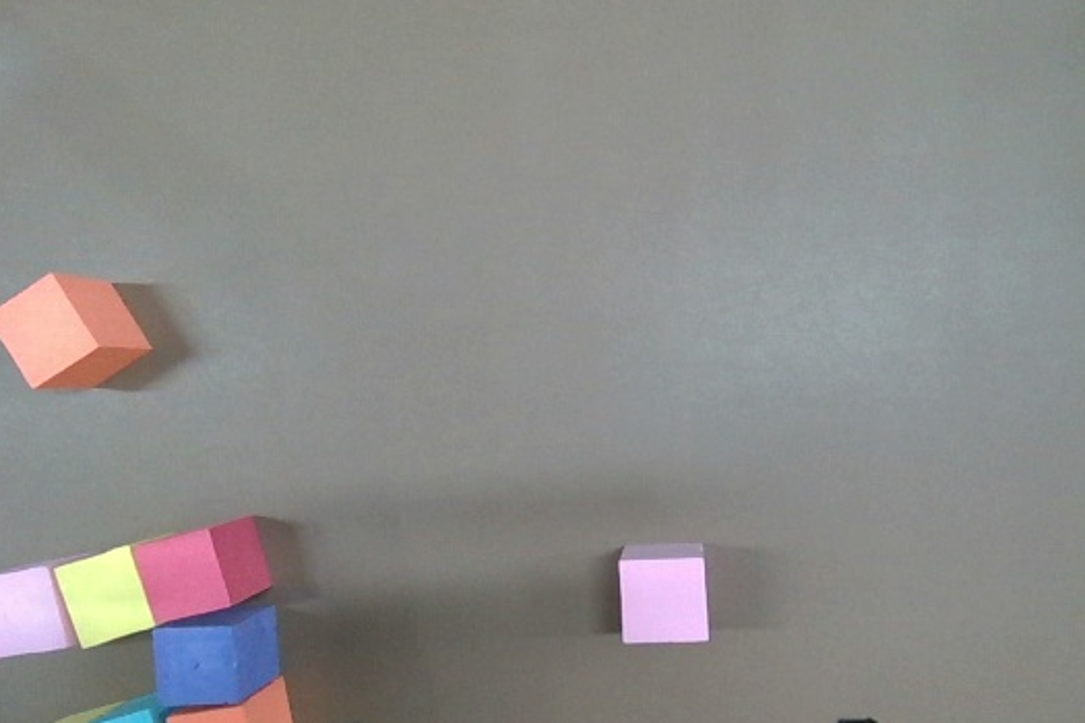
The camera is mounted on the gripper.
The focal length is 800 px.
<question>If a line-scan sensor read this frame column by column starting from the right edge, which would it capture first, the yellow block at x=102, y=589 or the pink block at x=662, y=575?</question>
<answer>the pink block</answer>
<question>If you cut the photo vertically between the pink block at x=662, y=575 and the yellow block at x=102, y=589, would the yellow block at x=102, y=589 be on the left-hand piece?</question>
<answer>yes</answer>
